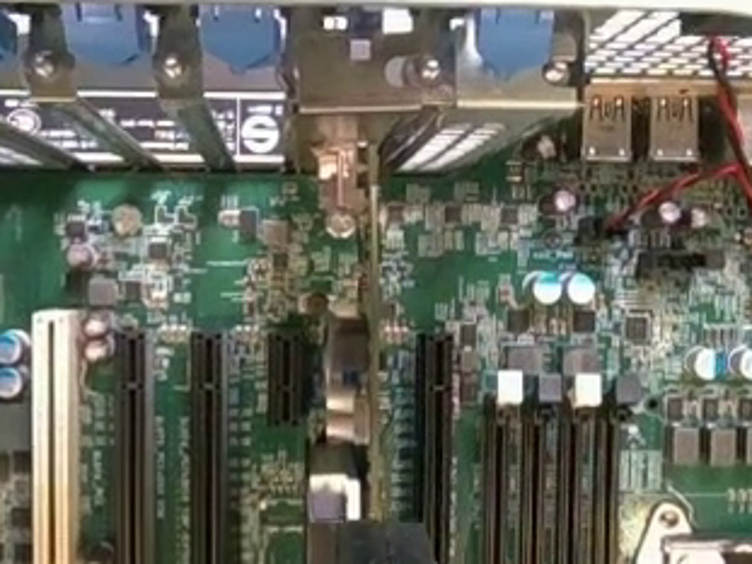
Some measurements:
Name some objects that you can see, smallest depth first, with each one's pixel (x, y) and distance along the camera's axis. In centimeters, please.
1. blue plastic clip: [95, 32], 13.7 cm
2. blue plastic clip: [245, 39], 14.0 cm
3. blue plastic clip: [511, 42], 14.1 cm

